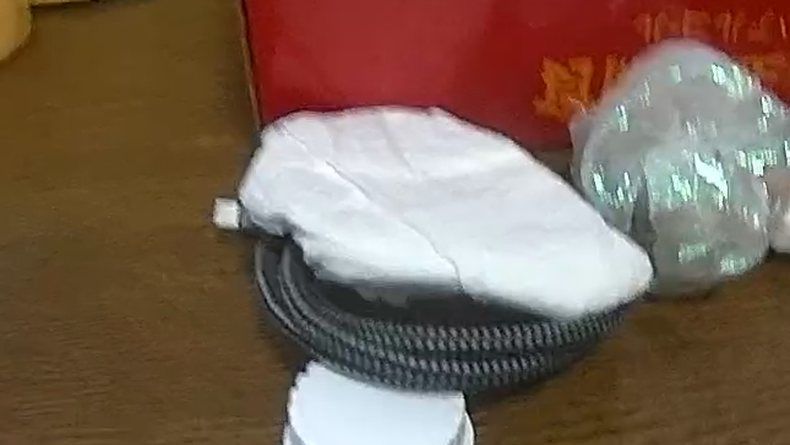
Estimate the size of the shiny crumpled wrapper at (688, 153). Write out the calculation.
Actual span ≈ 5.8 cm
Endpoints: (627, 70), (765, 258)
Span in the image = √((765 - 627)² + (258 - 70)²) = 233 px
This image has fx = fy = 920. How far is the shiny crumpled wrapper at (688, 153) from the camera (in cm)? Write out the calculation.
Depth = focal length × actual span / span in the image = 920 × 5.8 / 233 = 22.9 cm
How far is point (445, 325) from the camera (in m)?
0.188
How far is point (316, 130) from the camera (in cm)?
24.4
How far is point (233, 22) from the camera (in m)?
0.387
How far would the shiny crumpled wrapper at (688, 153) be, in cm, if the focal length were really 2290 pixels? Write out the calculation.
Depth = focal length × actual span / span in the image = 2290 × 5.8 / 233 = 57.0 cm
